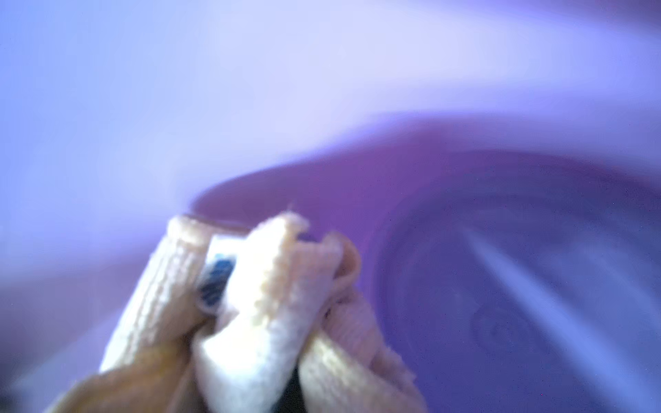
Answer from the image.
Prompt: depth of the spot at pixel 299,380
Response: 64 mm

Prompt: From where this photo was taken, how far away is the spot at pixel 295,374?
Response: 65 mm

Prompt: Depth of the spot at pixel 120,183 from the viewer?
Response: 75 mm

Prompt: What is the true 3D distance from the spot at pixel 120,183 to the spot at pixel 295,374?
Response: 78 mm

